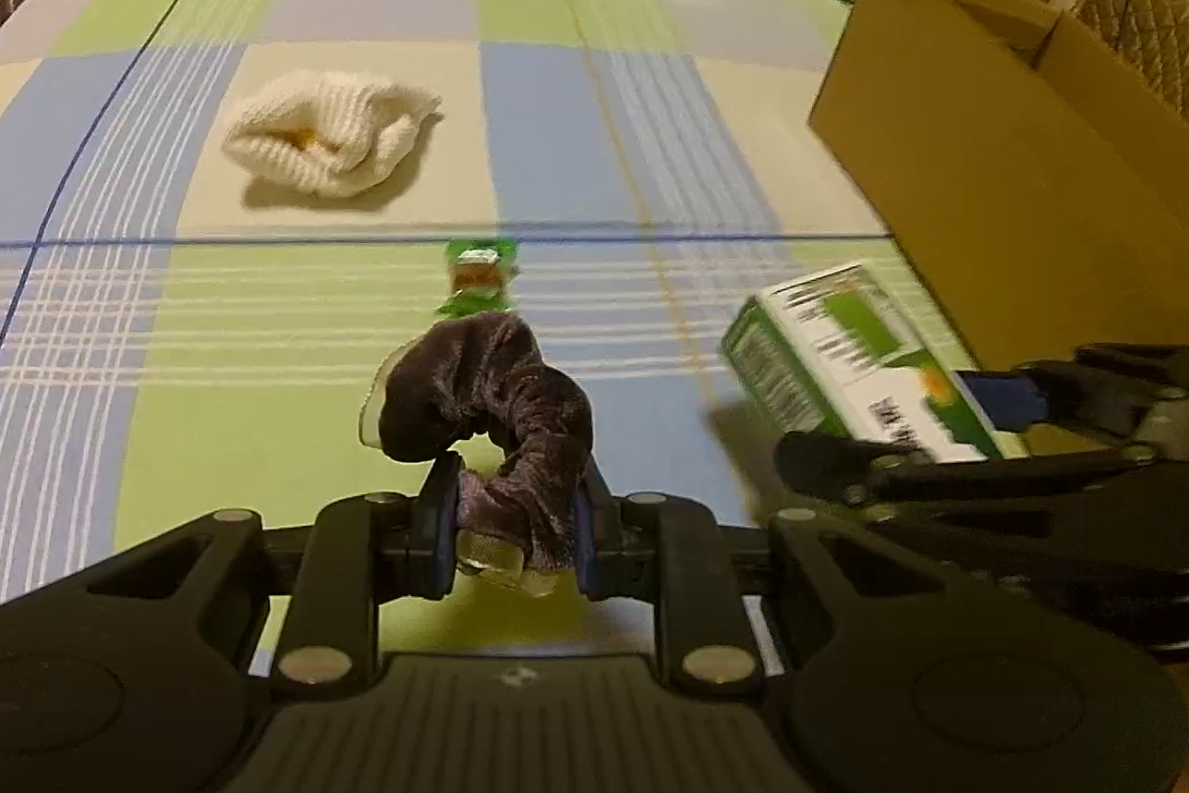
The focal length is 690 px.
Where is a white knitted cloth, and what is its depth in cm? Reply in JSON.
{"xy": [330, 141], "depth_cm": 27.5}
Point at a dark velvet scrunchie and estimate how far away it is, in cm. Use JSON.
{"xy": [490, 415], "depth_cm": 14.3}
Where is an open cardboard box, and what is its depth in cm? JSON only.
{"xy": [1026, 156], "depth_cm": 24.1}
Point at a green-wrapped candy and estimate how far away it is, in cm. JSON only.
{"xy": [481, 267], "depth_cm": 27.6}
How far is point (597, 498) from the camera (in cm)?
11.6
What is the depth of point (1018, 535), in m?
0.098
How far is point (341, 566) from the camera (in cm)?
8.1
